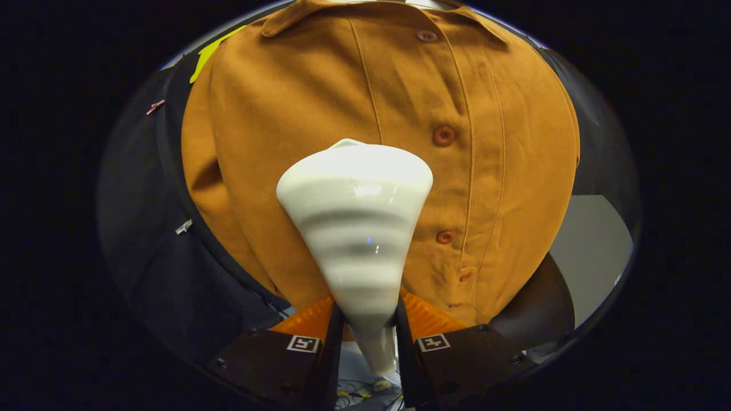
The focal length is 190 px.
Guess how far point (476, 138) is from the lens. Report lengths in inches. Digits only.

4.1

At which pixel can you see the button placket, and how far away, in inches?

(456, 142), 4.2 inches

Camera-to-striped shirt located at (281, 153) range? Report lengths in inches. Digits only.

Not in this picture.

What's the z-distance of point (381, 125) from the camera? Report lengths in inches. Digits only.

4.0

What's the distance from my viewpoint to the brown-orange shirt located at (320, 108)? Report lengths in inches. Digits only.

3.7

